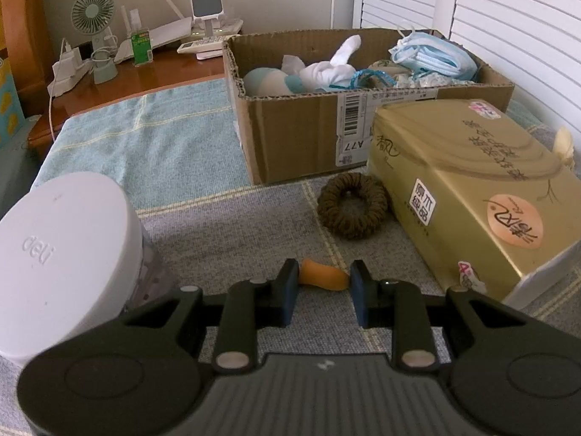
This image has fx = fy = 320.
Which way should the white round lid be pushed to move it toward the middle of the photo, right or left? Answer in JSON. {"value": "right"}
If a wiper moved leftward across the whole photo, which would it pass later, the white round lid or the brown scrunchie? Answer in JSON. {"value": "the white round lid"}
Sliding the cardboard box located at (x=492, y=210) straight sideways out of the frame, which way is the longer trip, left or right? Answer in JSON. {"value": "left"}
Suppose a leash fixed at the camera lets a toy go as far as the white round lid at most. Could the toy get to the brown scrunchie? Answer in JSON. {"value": "no"}
